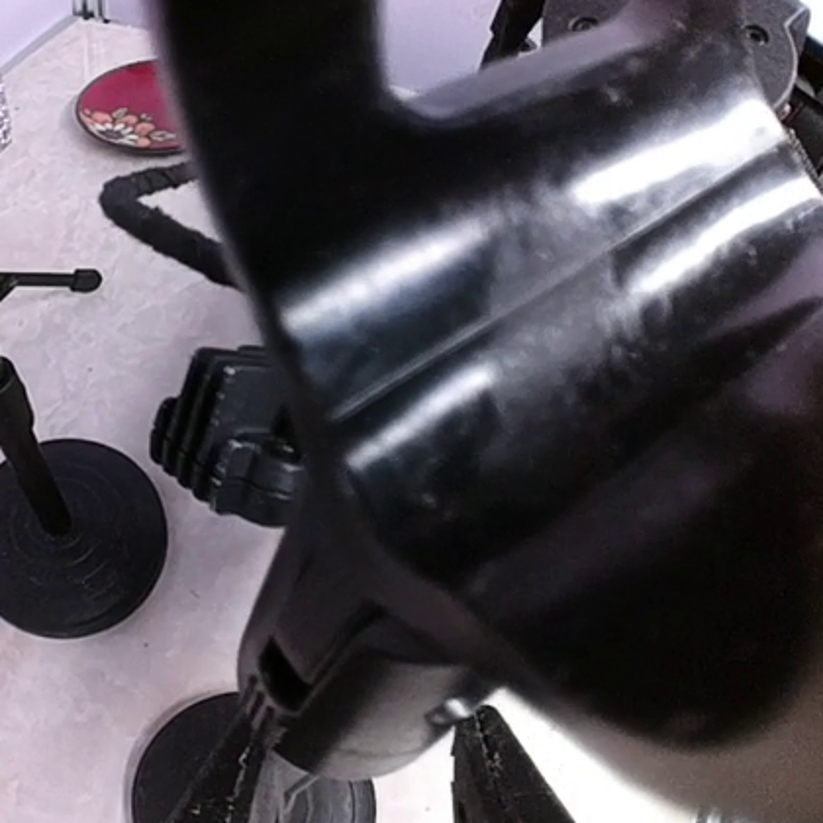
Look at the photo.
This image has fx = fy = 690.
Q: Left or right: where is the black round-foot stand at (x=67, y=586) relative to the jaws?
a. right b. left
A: b
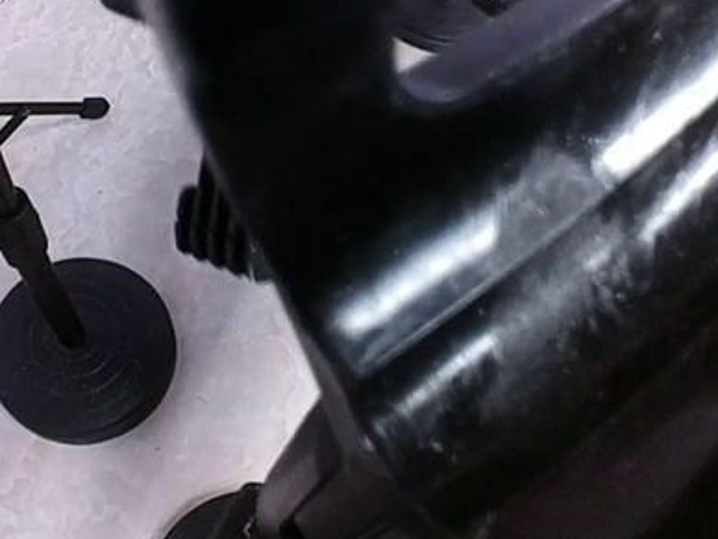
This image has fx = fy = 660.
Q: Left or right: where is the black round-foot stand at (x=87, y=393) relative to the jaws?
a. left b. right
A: a
